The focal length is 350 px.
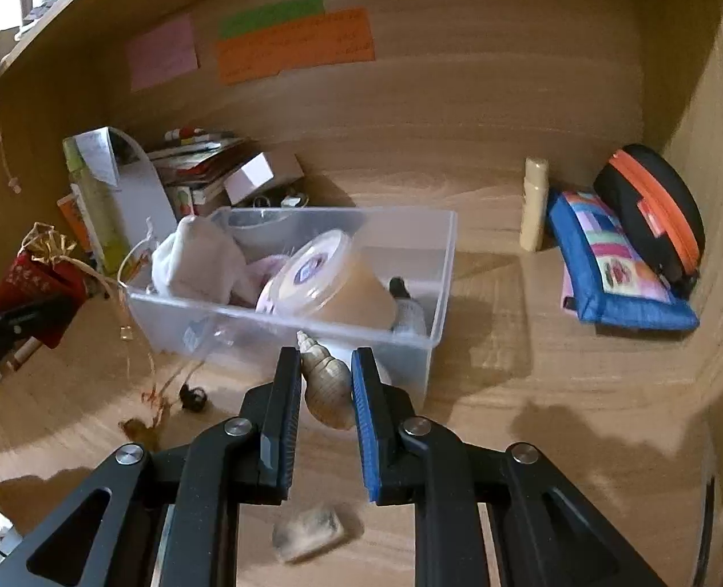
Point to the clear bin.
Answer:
(437, 292)

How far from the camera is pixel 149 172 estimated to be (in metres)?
0.337

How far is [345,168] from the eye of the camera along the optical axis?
1.383 ft

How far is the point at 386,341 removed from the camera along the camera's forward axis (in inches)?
7.49

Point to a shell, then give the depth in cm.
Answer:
(325, 384), 12.3 cm

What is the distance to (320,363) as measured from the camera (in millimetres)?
127

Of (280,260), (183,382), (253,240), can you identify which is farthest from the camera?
(253,240)

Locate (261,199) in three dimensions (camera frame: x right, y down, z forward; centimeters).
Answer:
(-11.8, -11.1, 39.8)

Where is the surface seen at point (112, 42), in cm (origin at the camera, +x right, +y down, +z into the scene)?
(-38.4, -40.0, 34.7)

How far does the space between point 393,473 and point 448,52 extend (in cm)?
38.4

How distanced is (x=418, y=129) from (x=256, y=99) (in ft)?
0.685

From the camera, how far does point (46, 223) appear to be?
0.362m

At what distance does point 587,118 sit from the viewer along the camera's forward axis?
0.296 meters

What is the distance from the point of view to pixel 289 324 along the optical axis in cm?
20.8

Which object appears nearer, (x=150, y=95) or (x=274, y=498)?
(x=274, y=498)

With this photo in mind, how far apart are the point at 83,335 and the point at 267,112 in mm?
366

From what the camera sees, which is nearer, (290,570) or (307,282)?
(290,570)

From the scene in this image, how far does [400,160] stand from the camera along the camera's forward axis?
0.397m

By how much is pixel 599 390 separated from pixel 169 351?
0.373 metres

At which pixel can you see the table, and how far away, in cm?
(500, 407), 22.3 cm
